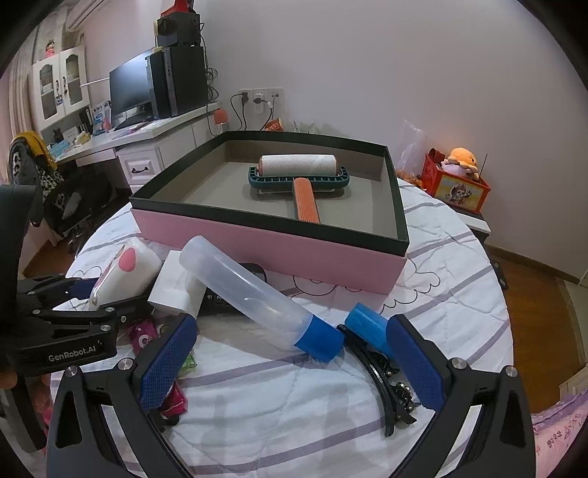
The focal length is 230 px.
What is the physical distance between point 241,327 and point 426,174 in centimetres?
112.2

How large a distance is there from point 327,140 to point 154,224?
0.27 meters

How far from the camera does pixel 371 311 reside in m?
0.14

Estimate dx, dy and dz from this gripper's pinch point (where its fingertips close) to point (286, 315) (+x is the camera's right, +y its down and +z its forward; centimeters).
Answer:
(-0.3, 0.3, 0.9)

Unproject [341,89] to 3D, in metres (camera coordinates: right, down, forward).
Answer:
(0.241, -0.757, 0.841)

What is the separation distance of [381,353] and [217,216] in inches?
6.38

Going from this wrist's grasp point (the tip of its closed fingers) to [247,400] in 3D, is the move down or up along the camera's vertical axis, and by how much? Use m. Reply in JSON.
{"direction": "down", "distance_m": 0.060}

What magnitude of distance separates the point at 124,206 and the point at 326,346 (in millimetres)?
361

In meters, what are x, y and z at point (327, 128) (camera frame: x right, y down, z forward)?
(0.186, -0.615, 1.004)

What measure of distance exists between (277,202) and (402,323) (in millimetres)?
215

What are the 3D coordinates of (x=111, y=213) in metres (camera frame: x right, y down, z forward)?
(-1.322, -0.286, 1.279)

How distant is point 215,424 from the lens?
10.8 centimetres

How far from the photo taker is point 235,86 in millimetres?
949

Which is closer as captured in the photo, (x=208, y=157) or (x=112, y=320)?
(x=112, y=320)

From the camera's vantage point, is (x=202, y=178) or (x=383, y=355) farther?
(x=202, y=178)

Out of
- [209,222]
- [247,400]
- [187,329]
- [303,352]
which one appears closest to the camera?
[187,329]

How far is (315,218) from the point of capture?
0.22 meters

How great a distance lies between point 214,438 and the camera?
101 millimetres

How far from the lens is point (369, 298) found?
0.18m

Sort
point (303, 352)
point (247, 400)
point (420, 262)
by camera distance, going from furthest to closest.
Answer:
point (420, 262), point (303, 352), point (247, 400)

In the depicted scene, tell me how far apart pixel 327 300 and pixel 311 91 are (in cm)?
107.9

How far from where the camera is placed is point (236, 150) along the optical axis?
363 millimetres

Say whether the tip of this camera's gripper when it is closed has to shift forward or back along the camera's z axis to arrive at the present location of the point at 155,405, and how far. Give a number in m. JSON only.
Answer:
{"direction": "back", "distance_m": 0.071}

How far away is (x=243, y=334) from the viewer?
0.16 m

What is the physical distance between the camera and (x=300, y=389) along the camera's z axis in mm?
129

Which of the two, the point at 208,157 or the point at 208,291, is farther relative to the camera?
the point at 208,157

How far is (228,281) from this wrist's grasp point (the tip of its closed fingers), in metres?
0.05
